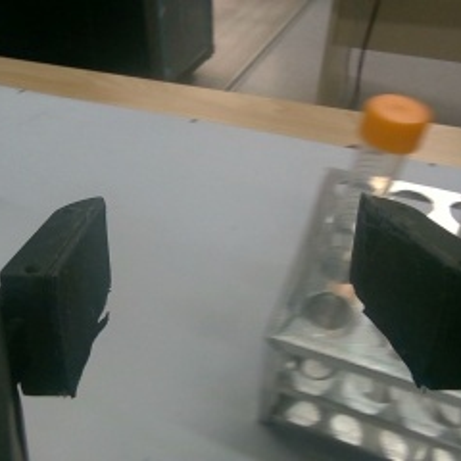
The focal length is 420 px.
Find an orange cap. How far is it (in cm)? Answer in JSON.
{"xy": [394, 114], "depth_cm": 13.3}
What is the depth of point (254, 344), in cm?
21.7
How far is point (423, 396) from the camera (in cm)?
13.5
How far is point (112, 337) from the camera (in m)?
0.223
